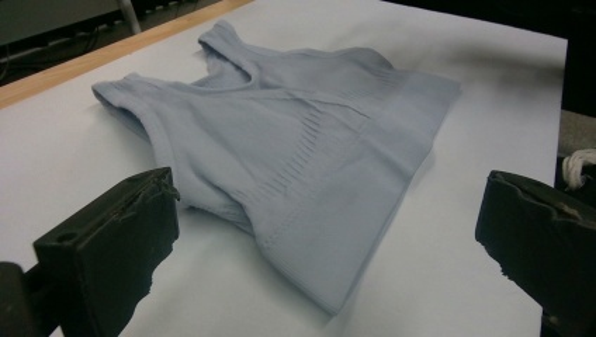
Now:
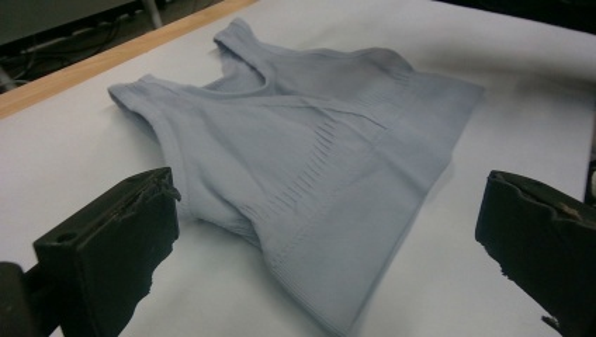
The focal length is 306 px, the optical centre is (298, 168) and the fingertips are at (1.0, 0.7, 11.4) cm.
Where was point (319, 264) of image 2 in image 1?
[311, 245]
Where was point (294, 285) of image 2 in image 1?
[287, 264]
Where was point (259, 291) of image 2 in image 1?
[252, 274]
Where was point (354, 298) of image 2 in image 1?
[346, 275]
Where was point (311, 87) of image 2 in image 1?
[296, 83]
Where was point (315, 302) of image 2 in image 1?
[308, 280]
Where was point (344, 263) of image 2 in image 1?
[334, 244]
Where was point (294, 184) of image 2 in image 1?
[283, 171]
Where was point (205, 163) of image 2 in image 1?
[195, 152]
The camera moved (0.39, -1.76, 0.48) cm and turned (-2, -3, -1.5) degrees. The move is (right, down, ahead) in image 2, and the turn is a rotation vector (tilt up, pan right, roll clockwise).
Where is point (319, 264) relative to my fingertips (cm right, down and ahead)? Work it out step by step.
In image 1: (311, 245)
Lens distortion: small
With the camera's turn undone = (311, 245) rotated by (2, 3, 1.5) degrees = (325, 234)
Disparity in y = 234 - 264 = -30 px
Pixels from centre = 234 - 168 = 66 px
Depth = (focal length × move down - pixels from centre × move ahead) / disparity = (306 × (-1.76) - 66 × 0.48) / (-30) = (-538.56 - 31.68) / (-30) = -570.24 / (-30) = 19.0 cm
Right of the camera = (x - centre x) × depth / focal length = (319 - 298) × 19.0 / 306 = 1.3 cm
Down from the camera = (y - centre y) × depth / focal length = (264 - 168) × 19.0 / 306 = 6.0 cm
From the fingertips = (right, down, depth) - fingertips = (1.3, 6.0, 19.0) - (1.0, 0.7, 11.4) = (0.3, 5.3, 7.6) cm
Between the fingers? no
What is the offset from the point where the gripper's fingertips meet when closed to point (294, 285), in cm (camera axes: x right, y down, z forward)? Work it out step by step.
In image 1: (287, 264)
Lens distortion: small
With the camera's turn undone = (287, 264) rotated by (2, 3, 1.5) degrees = (301, 252)
Disparity in y = 252 - 285 = -33 px
Pixels from centre = 252 - 168 = 84 px
Depth = (focal length × move down - pixels from centre × move ahead) / disparity = (306 × (-1.76) - 84 × 0.48) / (-33) = (-538.56 - 40.32) / (-33) = -578.88 / (-33) = 17.5 cm
Right of the camera = (x - centre x) × depth / focal length = (294 - 298) × 17.5 / 306 = -0.2 cm
Down from the camera = (y - centre y) × depth / focal length = (285 - 168) × 17.5 / 306 = 6.7 cm
From the fingertips = (right, down, depth) - fingertips = (-0.2, 6.7, 17.5) - (1.0, 0.7, 11.4) = (-1.2, 6.0, 6.1) cm
Between the fingers? no
